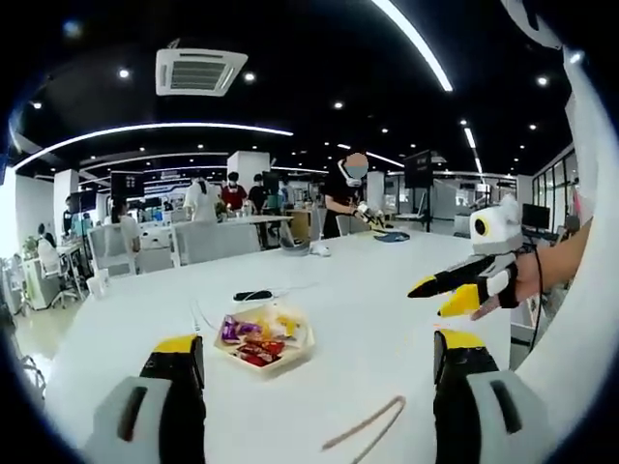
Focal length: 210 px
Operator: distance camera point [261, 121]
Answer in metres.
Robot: 3.739m
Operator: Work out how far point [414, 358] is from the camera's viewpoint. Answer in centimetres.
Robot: 31.7cm
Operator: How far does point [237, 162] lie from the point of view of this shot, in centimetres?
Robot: 515.3cm
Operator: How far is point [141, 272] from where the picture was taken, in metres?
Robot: 1.394m
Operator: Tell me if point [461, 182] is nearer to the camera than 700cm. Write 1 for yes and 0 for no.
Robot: 1
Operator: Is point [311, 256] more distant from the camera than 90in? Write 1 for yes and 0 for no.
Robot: 0
